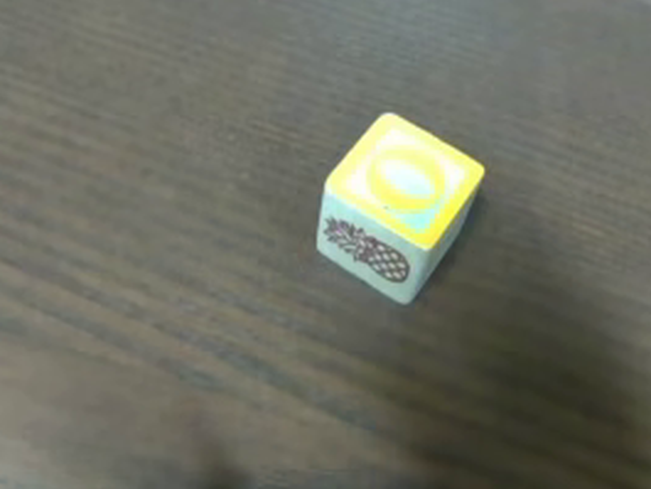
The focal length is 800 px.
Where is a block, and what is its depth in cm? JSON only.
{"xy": [404, 180], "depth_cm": 19.2}
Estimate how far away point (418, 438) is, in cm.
19.2
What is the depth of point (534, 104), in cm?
25.0
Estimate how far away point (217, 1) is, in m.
0.258
